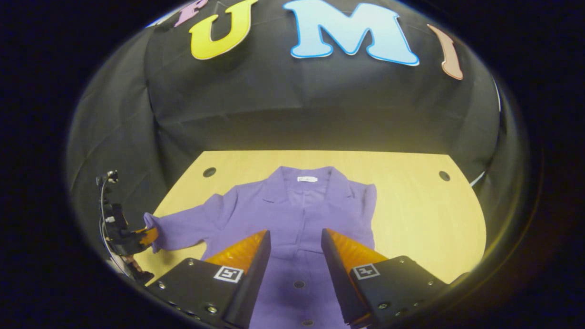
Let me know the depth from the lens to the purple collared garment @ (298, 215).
The range from the camera to the purple collared garment @ (298, 215) is 0.297 m.
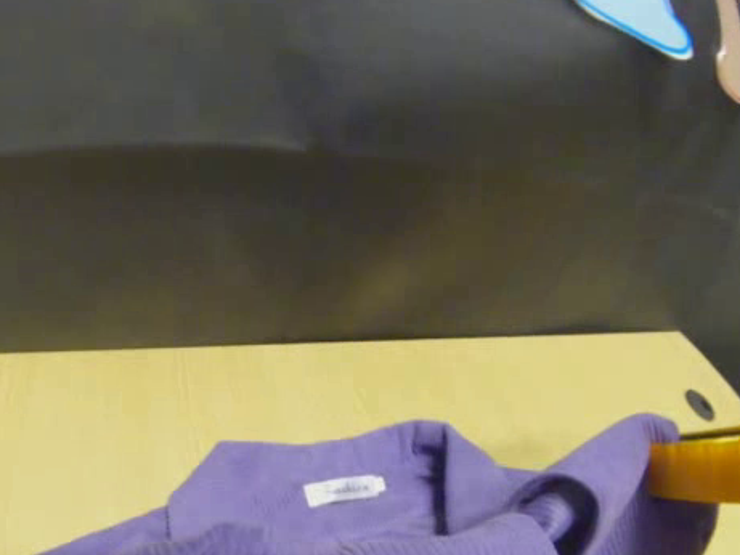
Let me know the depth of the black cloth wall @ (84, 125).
The range from the camera to the black cloth wall @ (84, 125) is 0.286 m.
